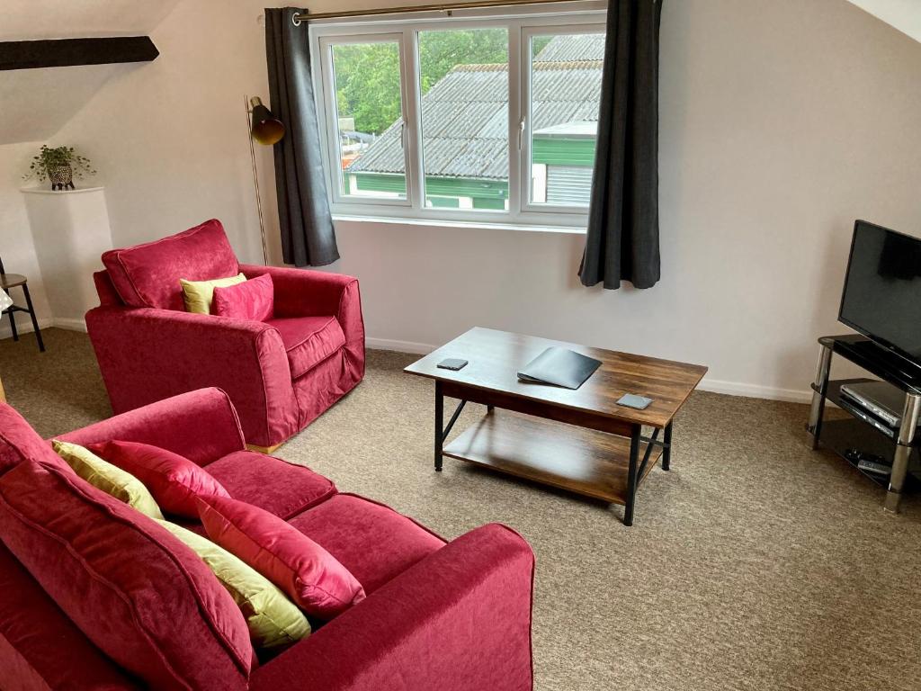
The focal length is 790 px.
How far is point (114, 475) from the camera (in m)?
1.936
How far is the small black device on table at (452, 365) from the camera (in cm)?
326.6
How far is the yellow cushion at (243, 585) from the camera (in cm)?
161.0
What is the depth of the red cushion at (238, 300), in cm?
389.1
